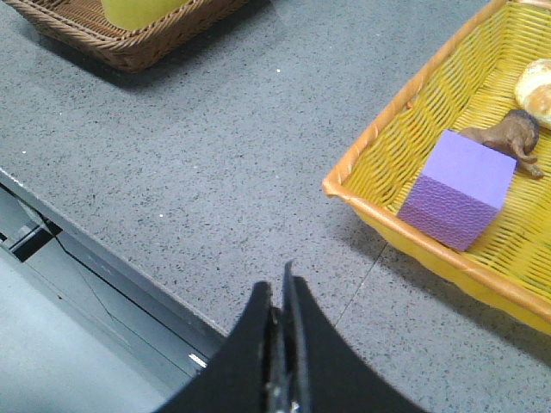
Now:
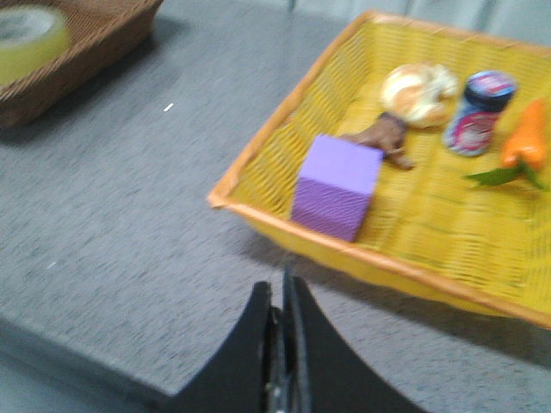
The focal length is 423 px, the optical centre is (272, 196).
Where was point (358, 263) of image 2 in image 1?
[477, 280]
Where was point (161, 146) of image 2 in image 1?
[269, 111]
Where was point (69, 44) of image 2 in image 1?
out of view
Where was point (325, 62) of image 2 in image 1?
[459, 43]
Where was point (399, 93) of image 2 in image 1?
[538, 90]
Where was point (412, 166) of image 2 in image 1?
[543, 174]
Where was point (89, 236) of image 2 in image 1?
[196, 194]
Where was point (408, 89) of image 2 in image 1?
[548, 88]
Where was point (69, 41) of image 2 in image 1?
out of view
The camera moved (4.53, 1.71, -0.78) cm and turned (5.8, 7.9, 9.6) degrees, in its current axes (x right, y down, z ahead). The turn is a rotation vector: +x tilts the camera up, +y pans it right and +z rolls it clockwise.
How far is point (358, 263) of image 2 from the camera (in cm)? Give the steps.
In image 1: (477, 280)
Lens distortion: small
Without the rotation = (477, 280) rotated by (-5.8, -7.9, -9.6) degrees = (427, 290)
Disparity in x = 427 - 358 = 69 px
Pixels from centre = 427 - 272 = 155 px
Depth = (focal length * move right - pixels from centre * move ahead) / disparity = (423 * 4.53 - 155 * (-0.78)) / 69 = (1916.19 - (-120.9)) / 69 = 2037.09 / 69 = 29.5 cm
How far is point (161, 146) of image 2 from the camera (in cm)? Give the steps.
In image 1: (269, 111)
Lens distortion: small
Without the rotation = (269, 111) rotated by (-5.8, -7.9, -9.6) degrees = (200, 160)
Disparity in x = 200 - 161 = 39 px
Pixels from centre = 200 - 272 = -72 px
Depth = (focal length * move right - pixels from centre * move ahead) / disparity = (423 * 4.53 - (-72) * (-0.78)) / 39 = (1916.19 - 56.16) / 39 = 1860.03 / 39 = 47.7 cm
